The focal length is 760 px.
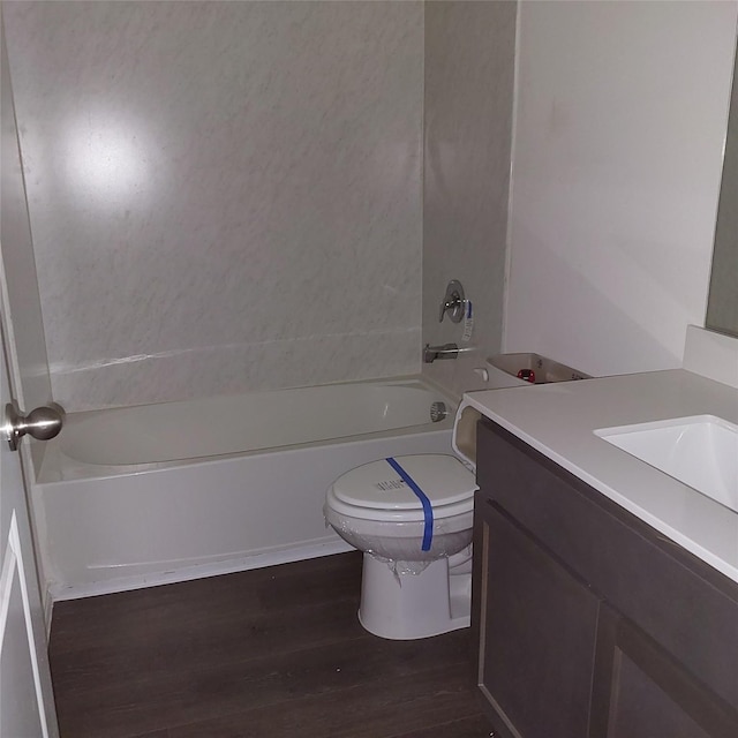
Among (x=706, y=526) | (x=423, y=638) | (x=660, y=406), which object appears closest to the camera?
(x=706, y=526)

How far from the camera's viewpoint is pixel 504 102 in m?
2.44

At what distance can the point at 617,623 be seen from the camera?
3.85 ft

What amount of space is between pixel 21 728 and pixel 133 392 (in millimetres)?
2189

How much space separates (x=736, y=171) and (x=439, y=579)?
1.31m

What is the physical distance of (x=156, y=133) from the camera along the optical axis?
2.82 m

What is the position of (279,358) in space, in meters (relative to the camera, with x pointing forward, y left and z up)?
(3.18, 0.38, 0.05)

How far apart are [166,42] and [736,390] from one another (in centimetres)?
227

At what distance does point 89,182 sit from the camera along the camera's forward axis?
2.79m

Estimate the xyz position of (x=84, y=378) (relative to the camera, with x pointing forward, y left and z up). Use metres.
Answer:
(2.96, 1.11, -0.04)

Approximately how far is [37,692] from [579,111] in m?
1.85

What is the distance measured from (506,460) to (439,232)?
175 centimetres

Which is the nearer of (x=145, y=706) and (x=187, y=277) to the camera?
(x=145, y=706)

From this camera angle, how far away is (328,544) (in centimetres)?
265

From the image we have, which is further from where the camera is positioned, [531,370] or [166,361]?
[166,361]

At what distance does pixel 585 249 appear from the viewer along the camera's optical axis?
210cm

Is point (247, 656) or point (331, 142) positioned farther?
point (331, 142)

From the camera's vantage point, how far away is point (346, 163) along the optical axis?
3074 mm

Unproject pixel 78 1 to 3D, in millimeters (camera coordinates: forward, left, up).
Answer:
(2639, 1011, 1280)

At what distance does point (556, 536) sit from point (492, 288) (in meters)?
1.43

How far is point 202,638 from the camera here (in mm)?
2203

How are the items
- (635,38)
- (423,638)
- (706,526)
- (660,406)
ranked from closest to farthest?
(706,526), (660,406), (635,38), (423,638)

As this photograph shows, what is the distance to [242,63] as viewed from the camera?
285 centimetres
